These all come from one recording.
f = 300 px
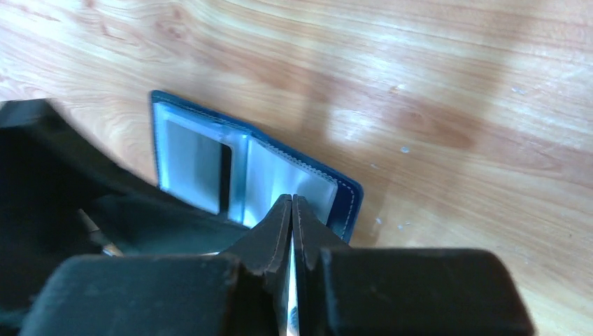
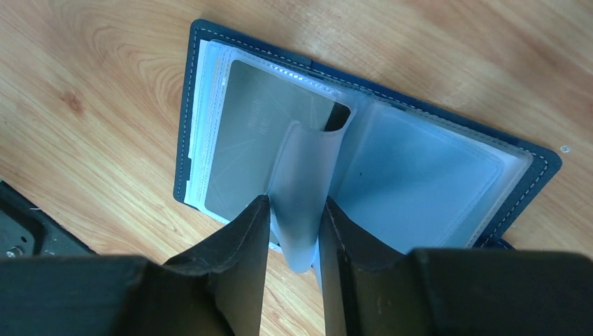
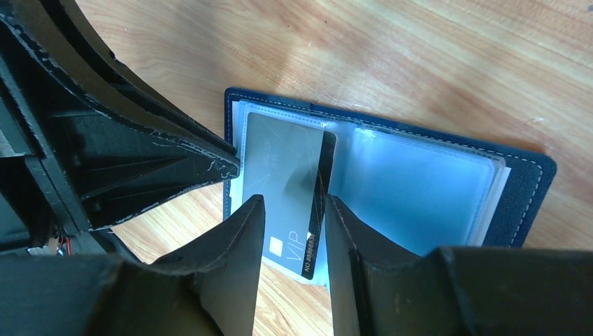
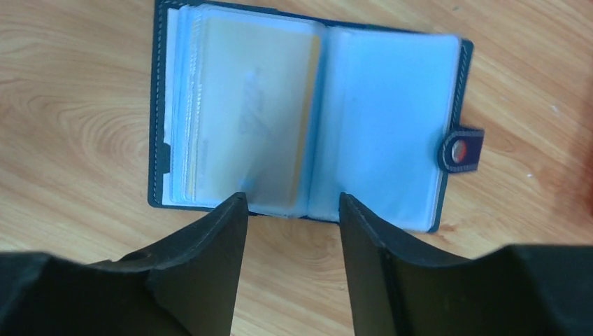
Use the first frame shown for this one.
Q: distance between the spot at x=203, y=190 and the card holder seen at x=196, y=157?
2.3cm

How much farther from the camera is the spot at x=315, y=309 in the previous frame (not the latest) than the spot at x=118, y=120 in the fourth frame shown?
4.6cm

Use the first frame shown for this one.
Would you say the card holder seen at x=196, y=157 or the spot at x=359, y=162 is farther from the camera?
The card holder seen at x=196, y=157

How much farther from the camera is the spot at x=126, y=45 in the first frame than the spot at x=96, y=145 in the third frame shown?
8.0cm

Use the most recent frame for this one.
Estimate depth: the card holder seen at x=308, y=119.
14.7cm

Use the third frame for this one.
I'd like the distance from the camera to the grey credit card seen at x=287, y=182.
16.2cm

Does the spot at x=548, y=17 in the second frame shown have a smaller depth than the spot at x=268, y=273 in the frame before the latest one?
Yes

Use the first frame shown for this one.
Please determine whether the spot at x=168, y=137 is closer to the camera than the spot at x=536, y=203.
No

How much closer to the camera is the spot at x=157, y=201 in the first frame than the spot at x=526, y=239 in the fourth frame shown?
4.1cm

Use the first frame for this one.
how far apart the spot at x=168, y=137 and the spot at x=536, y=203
20.9cm

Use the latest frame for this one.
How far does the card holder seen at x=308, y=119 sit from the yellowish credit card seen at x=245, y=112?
3.0cm

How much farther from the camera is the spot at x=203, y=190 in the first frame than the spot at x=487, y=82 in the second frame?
9.6cm

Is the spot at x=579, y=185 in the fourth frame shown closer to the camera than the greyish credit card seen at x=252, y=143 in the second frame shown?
No

